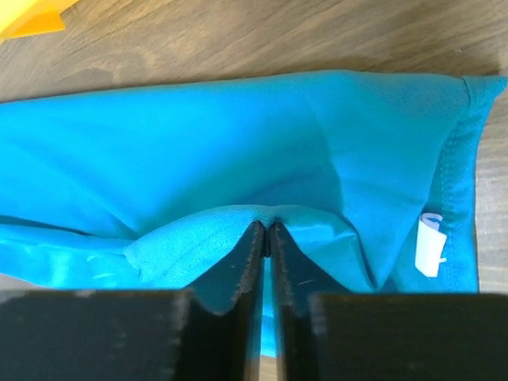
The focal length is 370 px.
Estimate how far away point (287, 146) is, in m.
0.19
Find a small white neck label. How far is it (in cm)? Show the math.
Pixel: (430, 245)
Edge pixels: (417, 244), (443, 246)
Span in the image = sqrt((443 - 417)**2 + (246 - 244)**2) = 26 px
Actual span ~ 1.1 cm
Depth = focal length * actual span / span in the image = 370 * 1.1 / 26 = 15.7 cm
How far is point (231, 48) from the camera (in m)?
0.18
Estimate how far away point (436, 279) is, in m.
0.17
